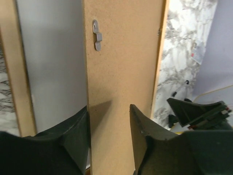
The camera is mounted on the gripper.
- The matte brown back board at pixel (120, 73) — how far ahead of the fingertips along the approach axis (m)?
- 0.052 m
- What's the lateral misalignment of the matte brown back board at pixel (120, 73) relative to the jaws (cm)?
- right 1.0 cm
